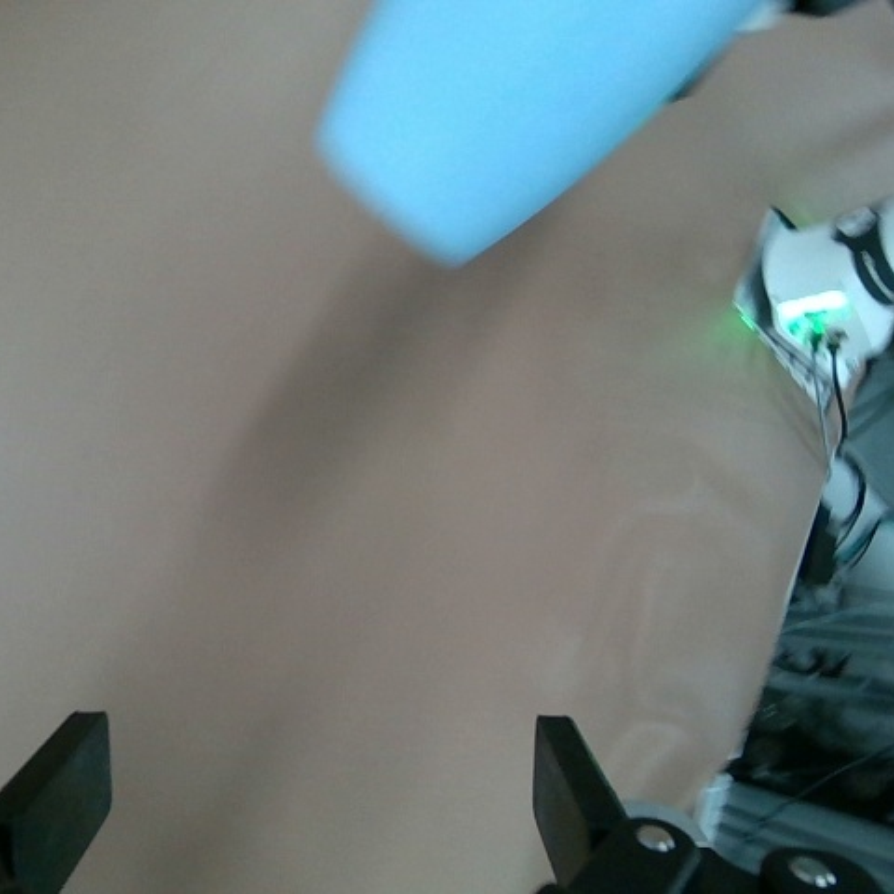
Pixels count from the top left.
To center the gripper's aim on the light-blue cup, which vertical direction in the camera picture?
Answer:
up
In the direction the fingers point, how far is the light-blue cup ahead of the jaws?
Answer:
1.4 cm
Say whether the arm needs to shift left or right to align with the light-blue cup.
Answer:
right
